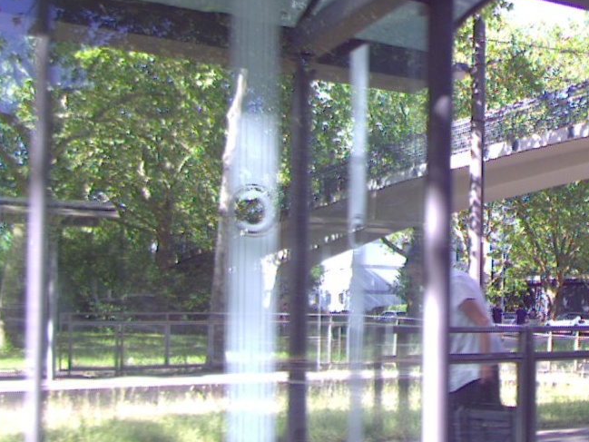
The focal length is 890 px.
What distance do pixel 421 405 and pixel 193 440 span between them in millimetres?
5886

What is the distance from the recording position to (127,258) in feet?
126

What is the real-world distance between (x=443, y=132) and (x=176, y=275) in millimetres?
36319

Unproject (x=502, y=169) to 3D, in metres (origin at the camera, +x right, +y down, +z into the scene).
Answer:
(5.94, -1.44, 25.12)

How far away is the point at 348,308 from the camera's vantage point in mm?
3935

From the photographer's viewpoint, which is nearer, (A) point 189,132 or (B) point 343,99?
(B) point 343,99

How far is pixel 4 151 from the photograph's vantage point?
2766 mm

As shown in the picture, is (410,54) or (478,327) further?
(478,327)

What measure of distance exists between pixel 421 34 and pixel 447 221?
0.67 metres

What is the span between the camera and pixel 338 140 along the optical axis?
390 cm

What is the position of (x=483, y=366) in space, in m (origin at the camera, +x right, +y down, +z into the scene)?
(1.07, 0.79, 4.94)

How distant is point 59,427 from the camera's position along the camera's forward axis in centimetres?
896

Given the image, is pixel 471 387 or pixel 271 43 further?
pixel 471 387

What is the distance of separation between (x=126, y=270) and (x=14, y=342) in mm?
35809

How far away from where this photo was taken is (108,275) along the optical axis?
38050mm

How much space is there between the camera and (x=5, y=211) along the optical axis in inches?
107

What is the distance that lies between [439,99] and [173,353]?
12089 mm

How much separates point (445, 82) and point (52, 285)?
5.07 ft

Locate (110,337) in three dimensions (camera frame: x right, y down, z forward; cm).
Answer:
(-279, 175, 1448)

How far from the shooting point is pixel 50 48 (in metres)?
2.94

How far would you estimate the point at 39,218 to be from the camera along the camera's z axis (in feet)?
9.12

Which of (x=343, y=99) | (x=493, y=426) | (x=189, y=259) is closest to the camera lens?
(x=343, y=99)

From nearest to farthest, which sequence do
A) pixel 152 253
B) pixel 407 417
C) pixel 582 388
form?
pixel 407 417 → pixel 582 388 → pixel 152 253
